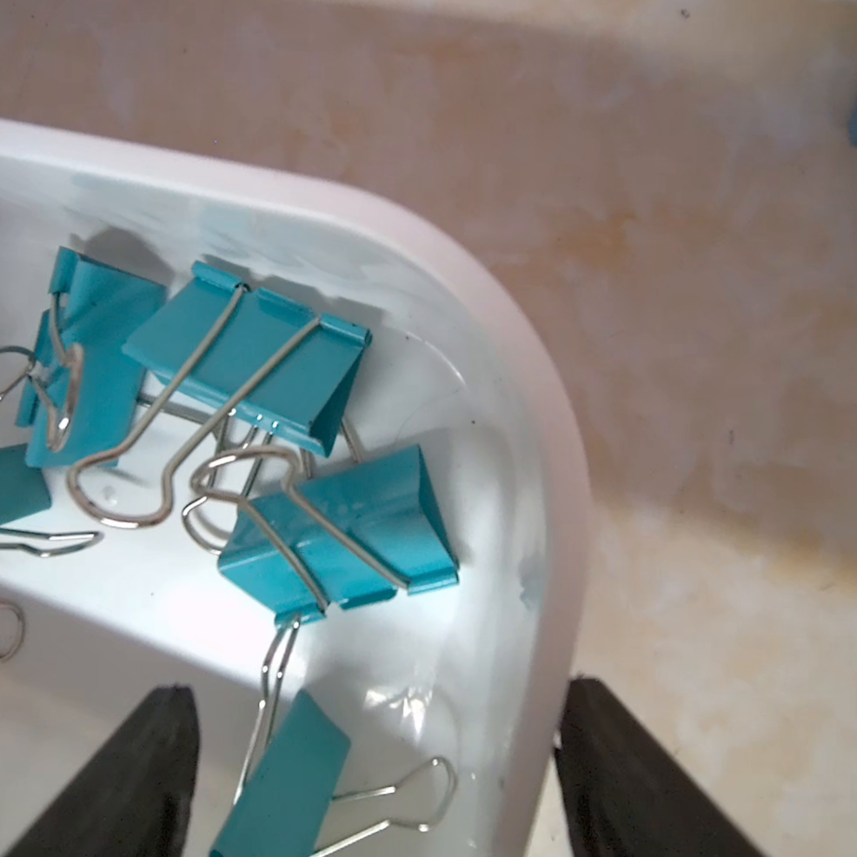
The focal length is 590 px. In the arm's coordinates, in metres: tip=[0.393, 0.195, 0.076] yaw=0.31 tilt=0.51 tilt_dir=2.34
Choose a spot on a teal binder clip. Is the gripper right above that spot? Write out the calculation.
Teal binder clip: at (348, 538)
Spot straight below the gripper: (422, 598)
Offset right in the picture: about -0.015 m
Offset up in the picture: about 0.018 m
Picture right, in the arm's axes = (cos(yaw), sin(yaw)) = (cos(0.31), sin(0.31)) = (0.952, 0.305)
Picture up, in the arm's axes = (-sin(yaw), cos(yaw)) = (-0.305, 0.952)
Move = offset right * picture right + offset up * picture up = -0.015 * (0.952, 0.305) + 0.018 * (-0.305, 0.952) = (-0.020, 0.013) m
New position = tip + move = (0.393, 0.195) + (-0.020, 0.013) = (0.373, 0.208) m
Distance to move = sqrt((-0.020)^2 + 0.013^2) = 0.024 m
Lined up (within 0.02 m)? 0.024 >= 0.02, so no
